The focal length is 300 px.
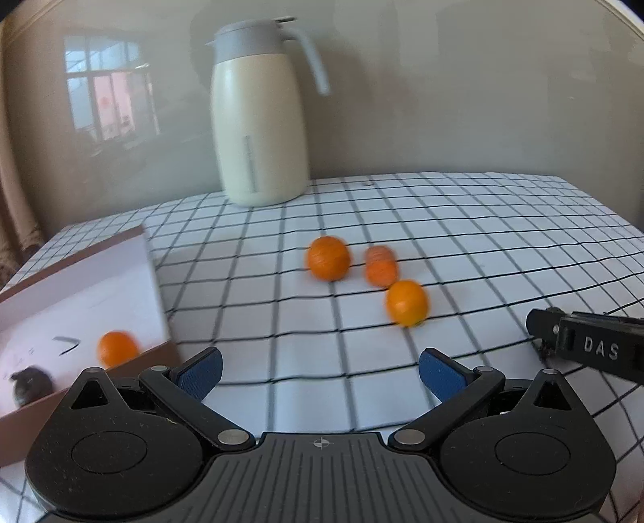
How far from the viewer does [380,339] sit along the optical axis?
0.20 meters

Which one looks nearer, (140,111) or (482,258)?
(482,258)

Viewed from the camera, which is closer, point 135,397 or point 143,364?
point 135,397

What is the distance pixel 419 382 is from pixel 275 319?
11.4 centimetres

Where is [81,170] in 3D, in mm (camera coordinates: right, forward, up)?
(-487, 434, 218)

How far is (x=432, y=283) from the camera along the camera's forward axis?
245mm

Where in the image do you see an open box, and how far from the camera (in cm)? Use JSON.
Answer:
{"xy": [81, 282], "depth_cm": 26.2}

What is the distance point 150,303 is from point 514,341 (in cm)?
30.5

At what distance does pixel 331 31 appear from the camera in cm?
36.3

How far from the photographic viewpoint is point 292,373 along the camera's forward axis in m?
0.18

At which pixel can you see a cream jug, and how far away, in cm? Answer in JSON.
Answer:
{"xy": [258, 121], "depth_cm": 33.7}

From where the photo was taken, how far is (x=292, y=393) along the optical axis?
0.17 metres

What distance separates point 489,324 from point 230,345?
19.2 cm

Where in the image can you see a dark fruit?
(32, 384)

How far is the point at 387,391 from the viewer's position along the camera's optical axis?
0.544 feet

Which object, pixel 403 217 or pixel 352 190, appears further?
pixel 352 190

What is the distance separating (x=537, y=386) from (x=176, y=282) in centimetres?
29.3

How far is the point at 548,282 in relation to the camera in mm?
228

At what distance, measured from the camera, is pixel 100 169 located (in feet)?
1.45

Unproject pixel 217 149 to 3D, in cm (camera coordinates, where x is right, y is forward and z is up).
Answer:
(-14.5, 37.7, 17.9)
